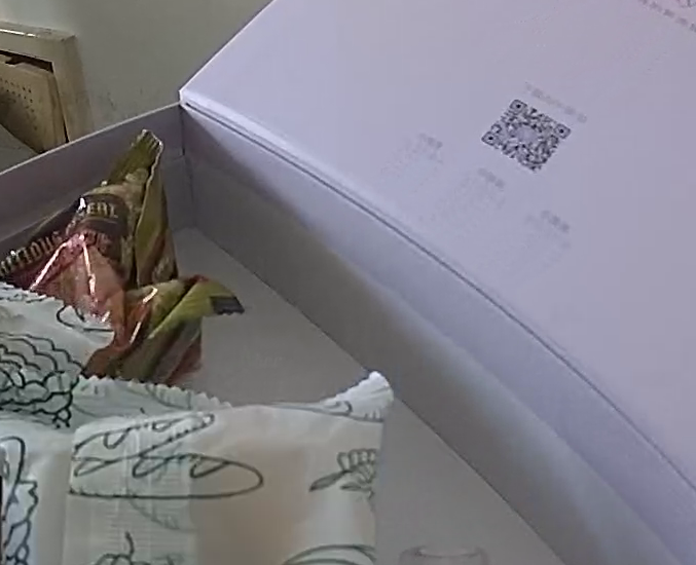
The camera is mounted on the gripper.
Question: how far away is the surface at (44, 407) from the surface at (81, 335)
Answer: 0.8 inches

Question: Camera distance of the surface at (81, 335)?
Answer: 5.2 inches

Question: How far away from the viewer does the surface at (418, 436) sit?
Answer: 7.4 inches

